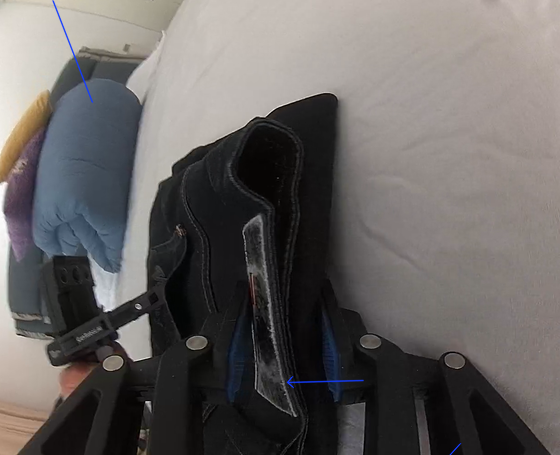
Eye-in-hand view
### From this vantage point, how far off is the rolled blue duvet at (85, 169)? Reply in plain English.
88.5 cm from the camera.

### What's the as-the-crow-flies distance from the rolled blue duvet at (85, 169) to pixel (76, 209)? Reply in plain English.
I get 15.9 cm.

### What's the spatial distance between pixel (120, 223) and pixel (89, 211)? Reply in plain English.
It's about 13.9 cm.

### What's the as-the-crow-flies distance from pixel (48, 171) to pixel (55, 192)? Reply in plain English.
roughly 16.5 cm

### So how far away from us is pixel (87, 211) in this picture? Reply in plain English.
Looks like 87.3 cm.

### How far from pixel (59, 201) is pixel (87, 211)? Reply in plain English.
About 13.5 cm, straight-line.

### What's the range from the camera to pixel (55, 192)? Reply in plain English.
Around 83.5 cm.

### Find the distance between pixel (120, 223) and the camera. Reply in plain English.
Its depth is about 97.2 cm.

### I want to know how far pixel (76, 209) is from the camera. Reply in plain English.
85.5 cm, roughly.

